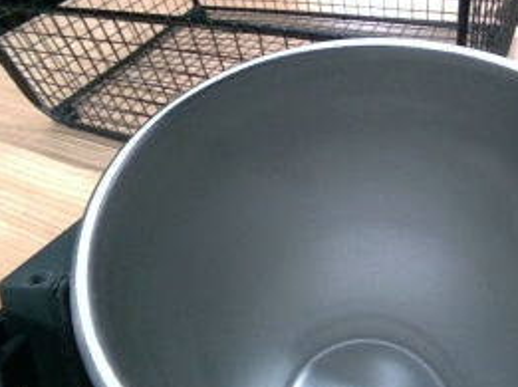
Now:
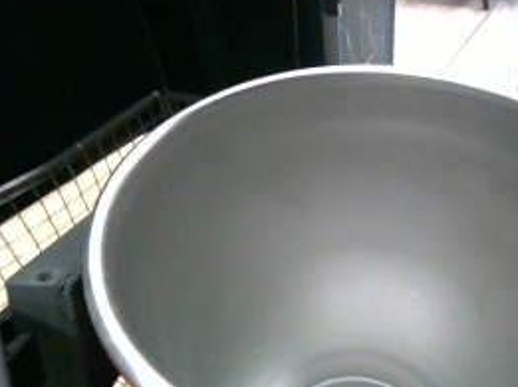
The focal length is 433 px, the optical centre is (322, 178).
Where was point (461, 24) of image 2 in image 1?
out of view
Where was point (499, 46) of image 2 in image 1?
out of view
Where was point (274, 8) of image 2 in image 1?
out of view
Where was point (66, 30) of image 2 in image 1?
out of view
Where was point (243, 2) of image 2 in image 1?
out of view
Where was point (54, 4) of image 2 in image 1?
out of view
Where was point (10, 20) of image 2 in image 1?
out of view
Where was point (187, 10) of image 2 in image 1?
out of view
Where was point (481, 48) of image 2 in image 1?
out of view
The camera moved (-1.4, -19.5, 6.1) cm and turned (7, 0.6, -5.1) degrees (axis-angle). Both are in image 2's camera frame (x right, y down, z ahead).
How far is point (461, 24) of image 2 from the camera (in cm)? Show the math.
Same point in image 1: out of view, so can't triangulate
Depth ≈ 255.5 cm
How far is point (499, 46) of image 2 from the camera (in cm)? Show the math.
Same point in image 1: out of view, so can't triangulate
Depth ≈ 226.3 cm
